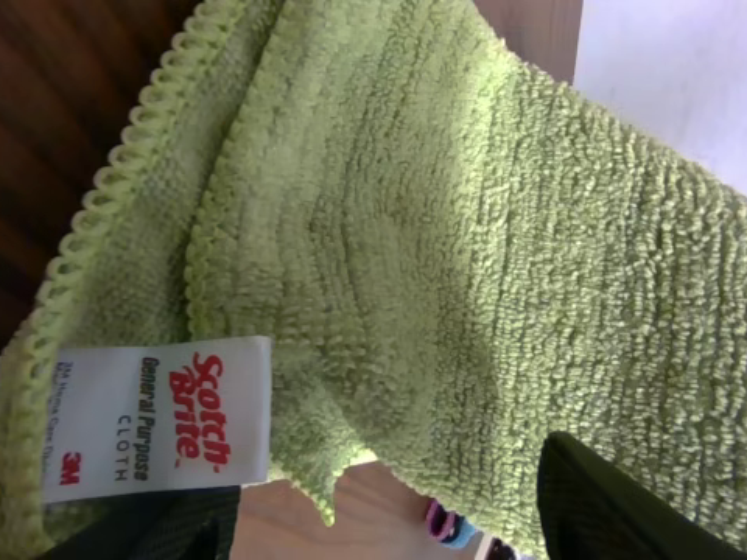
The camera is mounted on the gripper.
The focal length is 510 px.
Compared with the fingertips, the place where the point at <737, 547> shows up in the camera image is lower.
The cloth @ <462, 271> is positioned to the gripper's right.
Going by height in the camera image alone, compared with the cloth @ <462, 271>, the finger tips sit lower.
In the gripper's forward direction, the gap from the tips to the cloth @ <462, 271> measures 26 mm.
